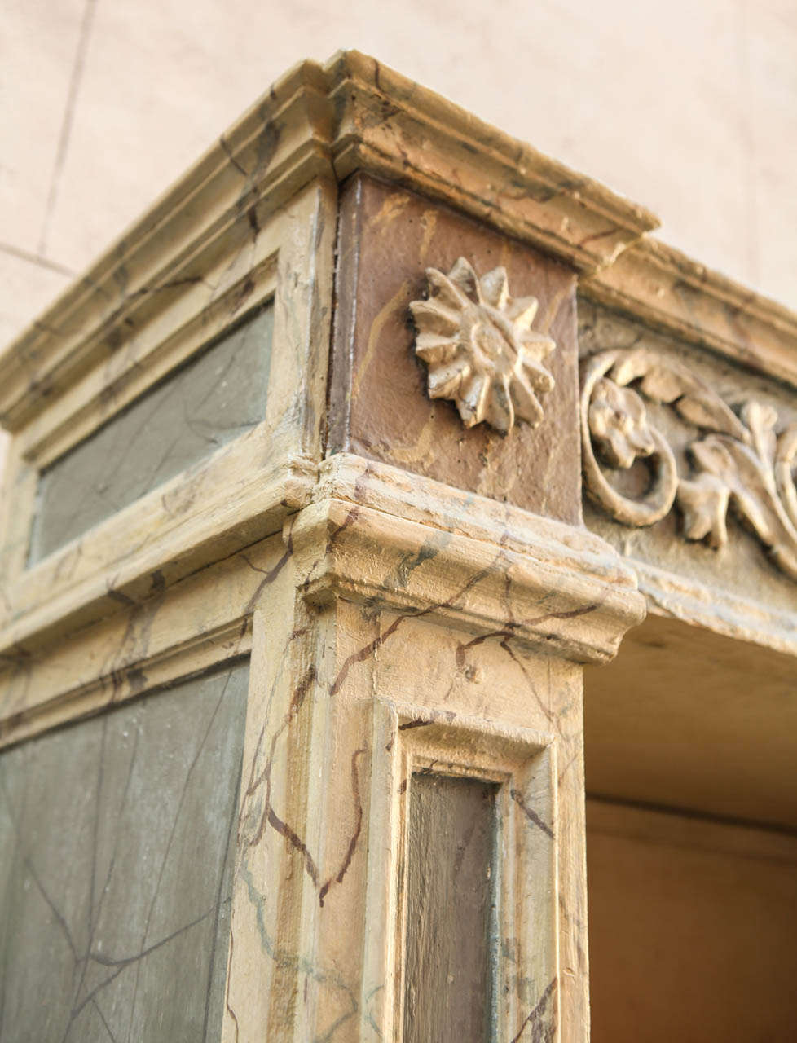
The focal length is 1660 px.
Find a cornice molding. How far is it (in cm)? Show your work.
Location: (461, 561)
Edges: (298, 513), (643, 617)
Size in the image = sqrt((643 - 298)**2 + (617 - 513)**2) = 360 px
Actual size ~ 16.1 cm
Depth = focal length * actual size / size in the image = 1660 * 16.1 / 360 = 74.2 cm
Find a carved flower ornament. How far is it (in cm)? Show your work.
Location: (483, 347)
Edges: (435, 268), (533, 427)
Size in the image = sqrt((533 - 435)**2 + (427 - 268)**2) = 187 px
Actual size ~ 9.0 cm
Depth = focal length * actual size / size in the image = 1660 * 9.0 / 187 = 79.9 cm
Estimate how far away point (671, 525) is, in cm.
89.6
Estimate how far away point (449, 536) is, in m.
0.734
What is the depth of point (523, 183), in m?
0.832
